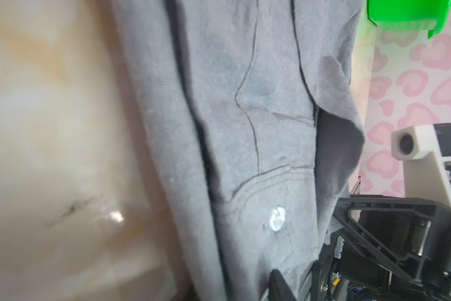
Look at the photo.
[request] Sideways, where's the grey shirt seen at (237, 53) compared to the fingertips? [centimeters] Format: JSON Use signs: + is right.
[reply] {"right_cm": 0.1}
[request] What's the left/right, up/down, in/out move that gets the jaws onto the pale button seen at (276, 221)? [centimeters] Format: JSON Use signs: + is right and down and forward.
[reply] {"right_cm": 2.2, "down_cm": -1.3, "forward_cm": 2.4}
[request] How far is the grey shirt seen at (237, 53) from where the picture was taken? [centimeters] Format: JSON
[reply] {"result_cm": 7.5}
